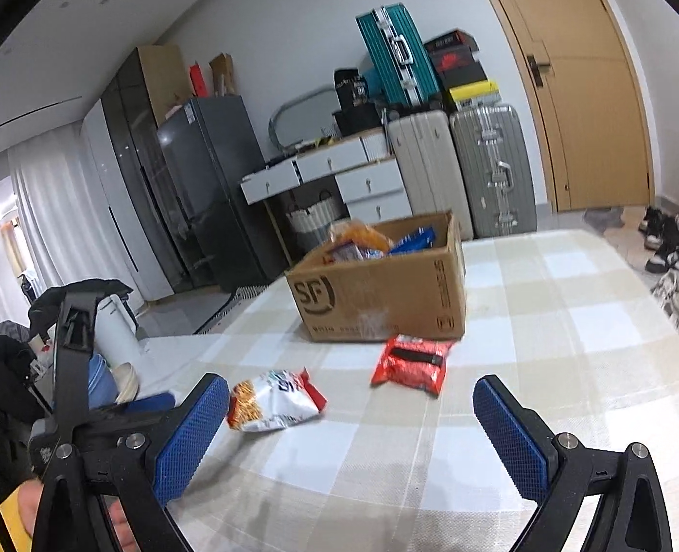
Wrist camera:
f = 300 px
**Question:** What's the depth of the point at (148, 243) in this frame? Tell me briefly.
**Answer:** 269.0 centimeters or so.

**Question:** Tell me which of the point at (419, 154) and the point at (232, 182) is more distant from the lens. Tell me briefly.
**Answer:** the point at (232, 182)

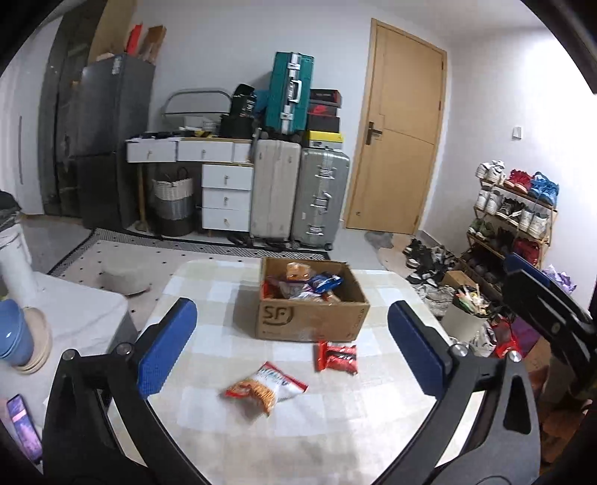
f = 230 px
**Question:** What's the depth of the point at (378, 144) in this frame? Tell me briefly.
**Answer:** 212.8 centimeters or so.

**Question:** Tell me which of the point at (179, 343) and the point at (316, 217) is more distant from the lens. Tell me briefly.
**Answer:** the point at (316, 217)

